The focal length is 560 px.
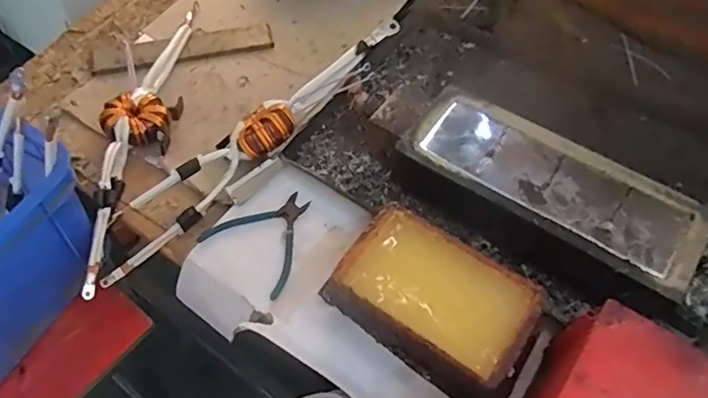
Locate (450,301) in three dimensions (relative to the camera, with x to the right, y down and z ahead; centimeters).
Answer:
(10.0, 10.8, 60.1)

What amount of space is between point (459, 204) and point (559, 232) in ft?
0.45

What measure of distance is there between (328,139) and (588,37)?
19.66 inches

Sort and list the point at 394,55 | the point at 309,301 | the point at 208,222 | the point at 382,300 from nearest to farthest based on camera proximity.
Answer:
1. the point at 382,300
2. the point at 309,301
3. the point at 208,222
4. the point at 394,55

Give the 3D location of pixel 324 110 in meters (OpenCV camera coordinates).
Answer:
(-0.044, -0.128, 0.808)

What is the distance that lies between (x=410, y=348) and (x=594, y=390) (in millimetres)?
175

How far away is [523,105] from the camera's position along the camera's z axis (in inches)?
34.35

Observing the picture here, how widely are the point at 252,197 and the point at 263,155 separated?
6.1 cm

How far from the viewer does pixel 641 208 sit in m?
0.68

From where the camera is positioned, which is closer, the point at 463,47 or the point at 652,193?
the point at 652,193

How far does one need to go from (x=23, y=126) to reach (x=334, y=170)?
390mm

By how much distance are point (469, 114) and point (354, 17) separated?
1.066 feet

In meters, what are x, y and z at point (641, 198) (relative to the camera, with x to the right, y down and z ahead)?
(0.332, -0.001, 0.686)

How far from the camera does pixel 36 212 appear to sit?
22.63 inches

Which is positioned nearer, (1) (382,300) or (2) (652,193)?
(1) (382,300)

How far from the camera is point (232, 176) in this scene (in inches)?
29.26

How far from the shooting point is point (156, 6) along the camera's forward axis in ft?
3.24

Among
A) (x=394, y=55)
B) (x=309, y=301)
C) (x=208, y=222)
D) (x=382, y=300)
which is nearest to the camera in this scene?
(x=382, y=300)

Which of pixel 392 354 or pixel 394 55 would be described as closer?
pixel 392 354

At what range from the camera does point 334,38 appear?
0.93 meters

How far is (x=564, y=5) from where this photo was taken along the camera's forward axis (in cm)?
102.8

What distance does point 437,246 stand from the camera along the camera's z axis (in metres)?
0.65

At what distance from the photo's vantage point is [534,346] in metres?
0.65
